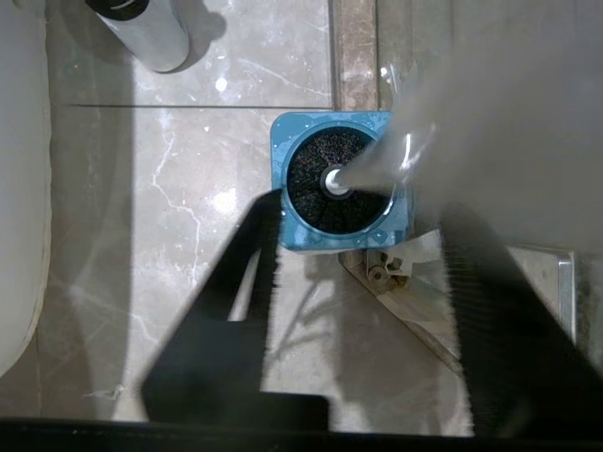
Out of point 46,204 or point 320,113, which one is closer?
point 320,113

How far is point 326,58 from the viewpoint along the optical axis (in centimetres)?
46.6

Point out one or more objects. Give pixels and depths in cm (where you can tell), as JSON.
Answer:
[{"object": "white handle", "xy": [373, 168]}, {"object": "holder", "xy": [399, 233], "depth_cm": 30.4}]

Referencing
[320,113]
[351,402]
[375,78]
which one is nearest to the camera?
[320,113]

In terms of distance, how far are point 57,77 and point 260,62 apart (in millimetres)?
217

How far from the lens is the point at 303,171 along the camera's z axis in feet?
0.986

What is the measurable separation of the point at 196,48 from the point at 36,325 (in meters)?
0.352

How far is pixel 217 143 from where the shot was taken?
1.517 feet

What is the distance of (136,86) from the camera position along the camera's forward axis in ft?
1.489

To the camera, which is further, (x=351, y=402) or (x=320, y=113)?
(x=351, y=402)

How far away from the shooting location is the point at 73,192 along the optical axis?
455mm

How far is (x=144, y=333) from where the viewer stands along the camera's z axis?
0.468 meters

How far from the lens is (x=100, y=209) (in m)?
0.458

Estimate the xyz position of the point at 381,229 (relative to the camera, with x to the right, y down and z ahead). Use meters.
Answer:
(0.061, 0.003, 0.304)

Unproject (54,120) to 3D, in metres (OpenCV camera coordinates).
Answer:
(-0.265, -0.113, 0.450)

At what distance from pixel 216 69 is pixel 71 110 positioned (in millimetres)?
161

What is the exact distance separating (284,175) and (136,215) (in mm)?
241

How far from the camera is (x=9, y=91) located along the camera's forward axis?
15.37 inches
